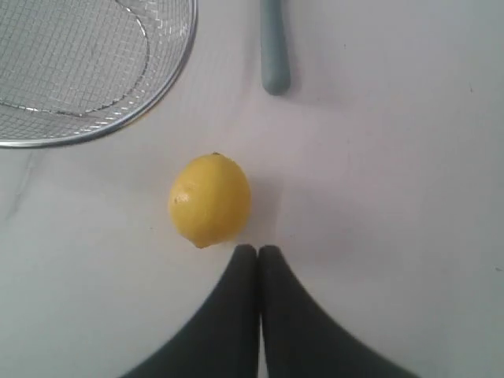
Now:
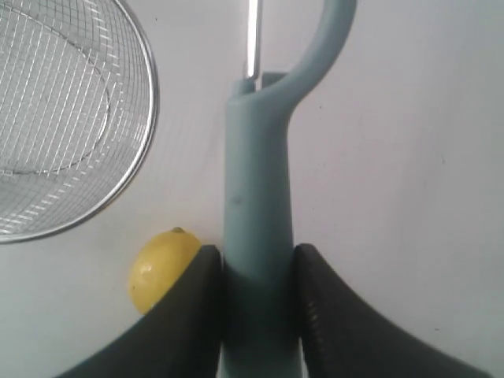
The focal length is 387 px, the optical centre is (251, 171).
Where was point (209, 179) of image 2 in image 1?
[243, 112]
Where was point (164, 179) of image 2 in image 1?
[201, 113]
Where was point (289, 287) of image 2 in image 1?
moved
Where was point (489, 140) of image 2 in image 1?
out of view
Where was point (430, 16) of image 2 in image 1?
out of view
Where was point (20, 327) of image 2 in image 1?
[55, 266]
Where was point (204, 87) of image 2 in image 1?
[234, 31]
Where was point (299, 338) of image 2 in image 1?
on the gripper
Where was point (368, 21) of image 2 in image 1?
out of view
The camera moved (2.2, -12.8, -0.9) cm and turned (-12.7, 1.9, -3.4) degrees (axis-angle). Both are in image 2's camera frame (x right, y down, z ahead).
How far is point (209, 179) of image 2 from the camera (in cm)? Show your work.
Match in image 1: (243, 112)
Lens distortion: small
Without the rotation = (243, 112) rotated by (12.7, -1.9, 3.4) degrees = (236, 19)
Shift in y = 19 − 179 = -160 px
Pixels from centre = 19 − 171 = -152 px
Depth = (focal length × move down − pixels from centre × move ahead) ÷ shift = (387 × (-12.8) − (-152) × (-0.9)) ÷ (-160) = (-4953.6 − 136.8) ÷ (-160) = -5090.4 ÷ (-160) = 31.8 cm
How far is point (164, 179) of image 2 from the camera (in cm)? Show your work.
Match in image 1: (201, 113)
Lens distortion: small
Without the rotation = (201, 113) rotated by (12.7, -1.9, 3.4) degrees = (191, 17)
Shift in y = 17 − 179 = -162 px
Pixels from centre = 17 − 171 = -154 px
Depth = (focal length × move down − pixels from centre × move ahead) ÷ shift = (387 × (-12.8) − (-154) × (-0.9)) ÷ (-162) = (-4953.6 − 138.6) ÷ (-162) = -5092.2 ÷ (-162) = 31.4 cm
